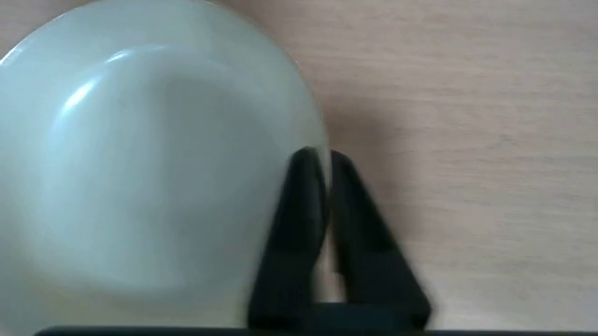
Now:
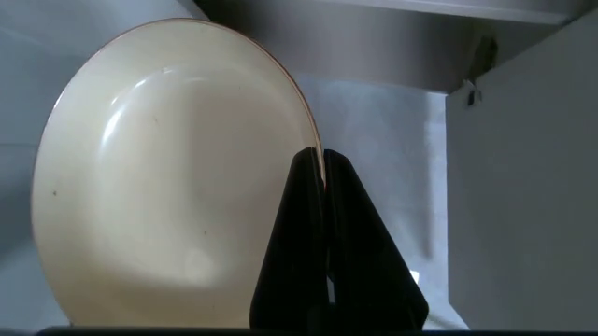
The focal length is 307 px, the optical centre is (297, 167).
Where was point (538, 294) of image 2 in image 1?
out of view
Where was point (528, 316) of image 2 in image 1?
out of view
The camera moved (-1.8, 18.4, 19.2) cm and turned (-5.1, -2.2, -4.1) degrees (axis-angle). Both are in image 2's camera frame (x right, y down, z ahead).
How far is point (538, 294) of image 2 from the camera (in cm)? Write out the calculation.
Same point in image 1: out of view, so can't triangulate
Estimated depth ≈ 33.9 cm
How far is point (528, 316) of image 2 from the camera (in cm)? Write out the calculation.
Same point in image 1: out of view, so can't triangulate
Estimated depth ≈ 35.9 cm
